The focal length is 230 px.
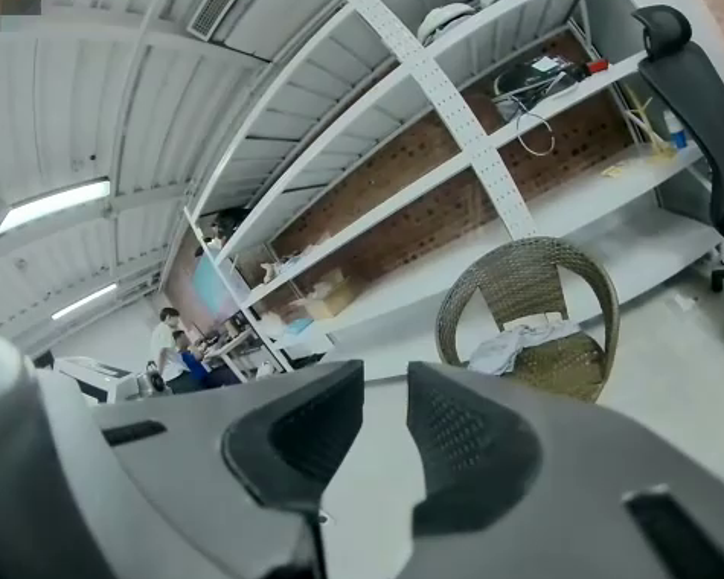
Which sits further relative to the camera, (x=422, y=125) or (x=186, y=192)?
(x=186, y=192)

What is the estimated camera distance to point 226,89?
153.8 cm

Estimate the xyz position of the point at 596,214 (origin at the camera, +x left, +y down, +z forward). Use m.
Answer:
(-0.877, -0.249, 0.570)

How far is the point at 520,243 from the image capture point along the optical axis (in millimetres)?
639

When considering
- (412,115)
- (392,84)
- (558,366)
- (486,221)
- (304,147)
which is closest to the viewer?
(558,366)

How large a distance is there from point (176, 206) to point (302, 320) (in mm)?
2785

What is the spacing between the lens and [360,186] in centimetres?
159.2

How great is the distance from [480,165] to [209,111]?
103.18 inches

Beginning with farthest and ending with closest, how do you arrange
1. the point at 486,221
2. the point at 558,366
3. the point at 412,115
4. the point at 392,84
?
the point at 486,221, the point at 412,115, the point at 392,84, the point at 558,366

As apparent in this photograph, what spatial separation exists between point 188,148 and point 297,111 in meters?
1.842

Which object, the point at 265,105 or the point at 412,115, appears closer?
the point at 265,105

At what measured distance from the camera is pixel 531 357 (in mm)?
606

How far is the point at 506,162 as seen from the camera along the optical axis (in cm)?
110.0

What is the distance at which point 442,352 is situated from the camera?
72.2cm

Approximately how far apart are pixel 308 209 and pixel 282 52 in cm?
131.5

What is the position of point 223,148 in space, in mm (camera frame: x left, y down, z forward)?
(1479, -1391, 1917)

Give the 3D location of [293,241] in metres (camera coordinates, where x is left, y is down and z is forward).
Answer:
(0.661, -0.445, 2.120)

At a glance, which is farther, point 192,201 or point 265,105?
point 192,201

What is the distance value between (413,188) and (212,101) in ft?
7.648

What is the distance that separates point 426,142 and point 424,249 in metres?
0.753

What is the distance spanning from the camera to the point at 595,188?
65.3 centimetres

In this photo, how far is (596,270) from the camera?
0.401 meters

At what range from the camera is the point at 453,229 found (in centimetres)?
145.5
